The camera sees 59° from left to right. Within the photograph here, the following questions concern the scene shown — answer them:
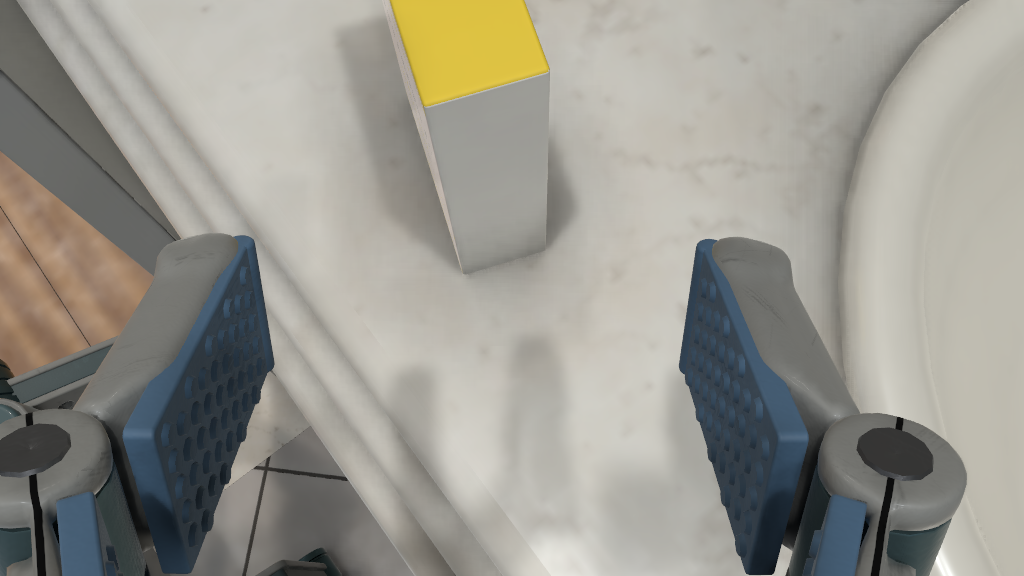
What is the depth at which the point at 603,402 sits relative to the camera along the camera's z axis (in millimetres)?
279

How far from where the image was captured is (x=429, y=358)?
0.285 m

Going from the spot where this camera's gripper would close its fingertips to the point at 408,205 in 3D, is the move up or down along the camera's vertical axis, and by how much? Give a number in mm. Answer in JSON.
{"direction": "up", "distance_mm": 35}

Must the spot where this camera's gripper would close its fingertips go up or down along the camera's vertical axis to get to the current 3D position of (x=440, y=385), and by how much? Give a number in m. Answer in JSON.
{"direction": "down", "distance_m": 0.022}

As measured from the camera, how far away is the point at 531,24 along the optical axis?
0.196 metres

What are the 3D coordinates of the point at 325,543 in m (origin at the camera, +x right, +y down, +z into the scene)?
(-0.230, 0.315, 1.126)

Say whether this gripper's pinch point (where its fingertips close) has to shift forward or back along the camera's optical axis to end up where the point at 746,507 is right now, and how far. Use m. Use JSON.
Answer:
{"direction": "back", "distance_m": 0.022}

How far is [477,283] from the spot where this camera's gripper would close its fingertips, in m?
0.156

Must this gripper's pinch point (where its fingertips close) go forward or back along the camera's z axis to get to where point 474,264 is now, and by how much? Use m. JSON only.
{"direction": "forward", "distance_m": 0.150}

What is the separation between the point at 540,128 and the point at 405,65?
39 millimetres

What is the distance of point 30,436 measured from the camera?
0.098 meters

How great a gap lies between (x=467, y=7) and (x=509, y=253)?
0.335ft

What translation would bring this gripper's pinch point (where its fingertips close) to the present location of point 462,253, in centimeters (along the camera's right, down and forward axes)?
(-0.9, -1.8, 13.8)

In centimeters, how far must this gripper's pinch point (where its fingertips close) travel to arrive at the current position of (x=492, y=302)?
15.4

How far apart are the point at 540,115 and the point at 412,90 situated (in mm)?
41

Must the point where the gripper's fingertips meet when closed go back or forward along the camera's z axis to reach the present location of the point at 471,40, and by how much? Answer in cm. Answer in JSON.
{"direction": "forward", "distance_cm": 5.9}

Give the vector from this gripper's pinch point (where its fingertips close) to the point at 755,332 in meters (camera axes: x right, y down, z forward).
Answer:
(0.037, -0.002, -0.019)

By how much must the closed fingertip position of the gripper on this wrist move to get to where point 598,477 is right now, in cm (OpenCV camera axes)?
(3.1, 4.9, 13.6)

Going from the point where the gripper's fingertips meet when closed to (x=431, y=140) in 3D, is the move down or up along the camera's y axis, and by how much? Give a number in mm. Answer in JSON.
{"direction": "up", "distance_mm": 41}

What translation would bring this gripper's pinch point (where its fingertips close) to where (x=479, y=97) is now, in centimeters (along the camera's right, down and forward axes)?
(-0.1, -4.8, 5.8)
